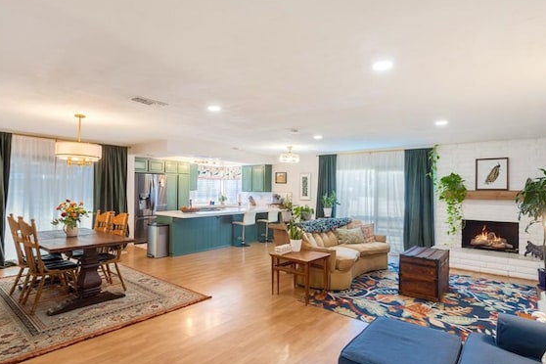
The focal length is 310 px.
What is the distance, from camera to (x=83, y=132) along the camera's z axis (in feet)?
18.3

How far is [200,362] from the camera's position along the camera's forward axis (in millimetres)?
2628

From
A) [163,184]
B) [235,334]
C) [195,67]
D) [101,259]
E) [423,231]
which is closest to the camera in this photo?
[195,67]

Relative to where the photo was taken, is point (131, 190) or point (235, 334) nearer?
point (235, 334)

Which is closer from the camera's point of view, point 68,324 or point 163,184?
point 68,324

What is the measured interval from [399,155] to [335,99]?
14.4 feet

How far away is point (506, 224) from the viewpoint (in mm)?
5749

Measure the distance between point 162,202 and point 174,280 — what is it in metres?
3.45

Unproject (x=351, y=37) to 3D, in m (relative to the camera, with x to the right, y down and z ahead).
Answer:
(0.49, -0.89, 1.88)

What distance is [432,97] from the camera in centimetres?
307

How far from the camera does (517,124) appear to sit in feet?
14.1

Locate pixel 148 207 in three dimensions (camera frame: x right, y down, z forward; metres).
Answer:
(-3.02, 0.62, 7.52)

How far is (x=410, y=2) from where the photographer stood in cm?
151

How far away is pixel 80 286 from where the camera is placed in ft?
12.7

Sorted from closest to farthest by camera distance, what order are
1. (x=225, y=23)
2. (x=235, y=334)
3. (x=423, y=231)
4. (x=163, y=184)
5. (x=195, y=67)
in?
(x=225, y=23) < (x=195, y=67) < (x=235, y=334) < (x=423, y=231) < (x=163, y=184)

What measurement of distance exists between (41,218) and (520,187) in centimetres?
901

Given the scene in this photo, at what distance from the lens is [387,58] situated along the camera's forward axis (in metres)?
2.17

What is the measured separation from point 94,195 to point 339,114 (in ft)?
18.7

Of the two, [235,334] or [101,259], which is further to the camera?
[101,259]

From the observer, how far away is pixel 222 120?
429 cm

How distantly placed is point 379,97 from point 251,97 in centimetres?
129

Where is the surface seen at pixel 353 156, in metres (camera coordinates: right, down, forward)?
(2.01, -0.65, 7.64)

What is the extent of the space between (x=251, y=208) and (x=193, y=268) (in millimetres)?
3124
